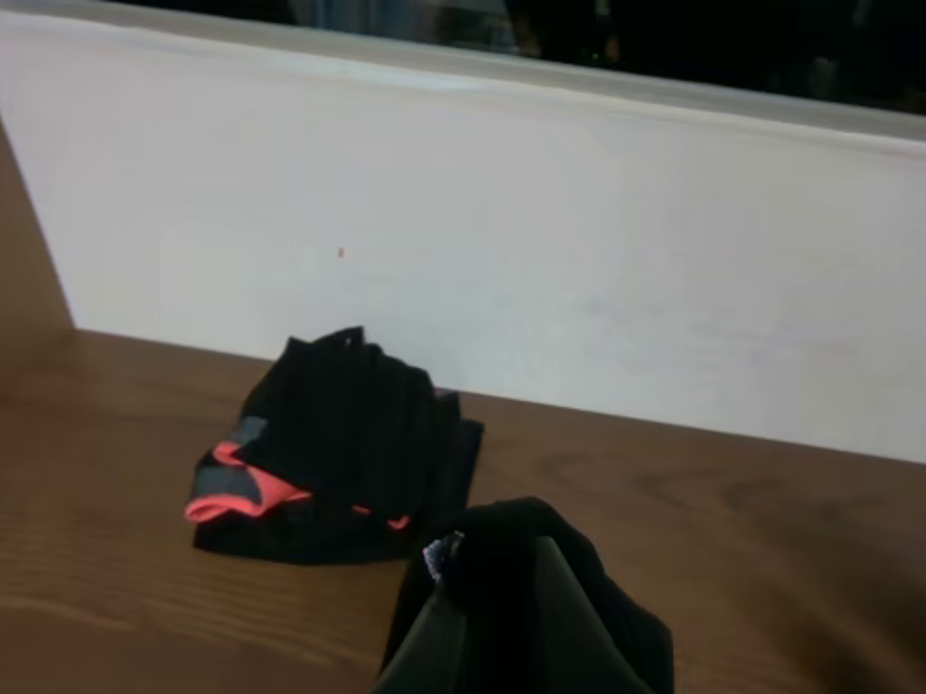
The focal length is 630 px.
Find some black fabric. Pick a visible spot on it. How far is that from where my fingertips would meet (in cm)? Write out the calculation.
Where the fingertips would meet: at (486, 569), depth ≈ 9.5 cm
Black fabric: at (369, 440), depth ≈ 55.0 cm
Ahead = object depth − fingertip depth = 55.0 − 9.5 = 45.5 cm
Right of the fingertips ≈ -10.7 cm
Down from the fingertips ≈ 4.8 cm
Straight-line distance = √(ahead² + right² + down²) = √(45.5² + (-10.7)² + 4.8²) = 47.0 cm
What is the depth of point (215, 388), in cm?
73.2
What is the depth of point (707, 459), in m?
0.723
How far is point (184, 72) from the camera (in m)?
0.590
